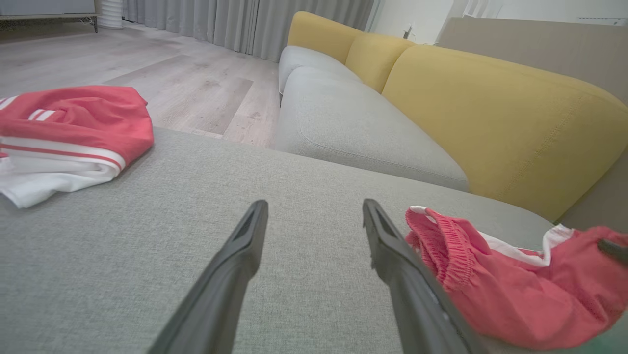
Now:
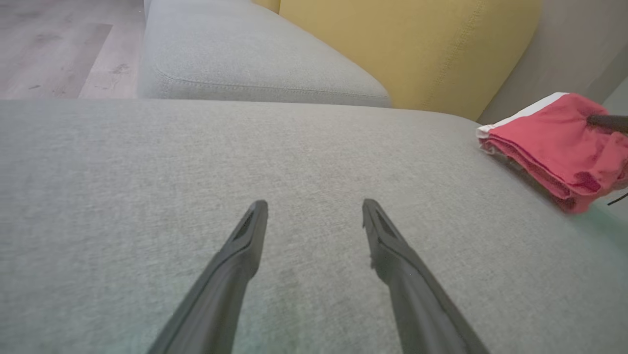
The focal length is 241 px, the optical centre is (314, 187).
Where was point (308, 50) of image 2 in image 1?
[404, 134]
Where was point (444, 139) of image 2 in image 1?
[502, 226]
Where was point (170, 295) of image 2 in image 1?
[339, 253]
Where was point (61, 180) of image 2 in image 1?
[290, 195]
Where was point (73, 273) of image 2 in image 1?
[304, 233]
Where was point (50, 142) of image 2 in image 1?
[279, 176]
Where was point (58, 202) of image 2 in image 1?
[292, 204]
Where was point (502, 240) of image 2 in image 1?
hidden
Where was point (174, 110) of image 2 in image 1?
[326, 169]
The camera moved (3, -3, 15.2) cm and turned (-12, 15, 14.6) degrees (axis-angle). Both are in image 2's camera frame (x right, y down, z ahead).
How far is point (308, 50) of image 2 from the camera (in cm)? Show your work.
Same point in image 1: (404, 134)
Lens distortion: small
Without the rotation = (404, 134) rotated by (12, -15, -14.6) degrees = (319, 68)
Parallax in y = 68 - 50 = 18 px
Pixels from centre = 68 - 187 = -119 px
Depth = (focal length * move down - pixels from centre * move ahead) / parallax = (241 * (-3) - (-119) * 15.2) / 18 = (-723 - (-1808.8)) / 18 = 1085.8 / 18 = 60.3 cm
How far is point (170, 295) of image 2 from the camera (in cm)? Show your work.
Same point in image 1: (339, 253)
Lens distortion: small
Without the rotation = (339, 253) rotated by (12, -15, -14.6) degrees = (285, 201)
Parallax in x = 285 - 170 = 115 px
Pixels from centre = 285 - 314 = -29 px
Depth = (focal length * move right - pixels from centre * move ahead) / parallax = (241 * 3 - (-29) * 15.2) / 115 = (723 - (-440.8)) / 115 = 1163.8 / 115 = 10.1 cm
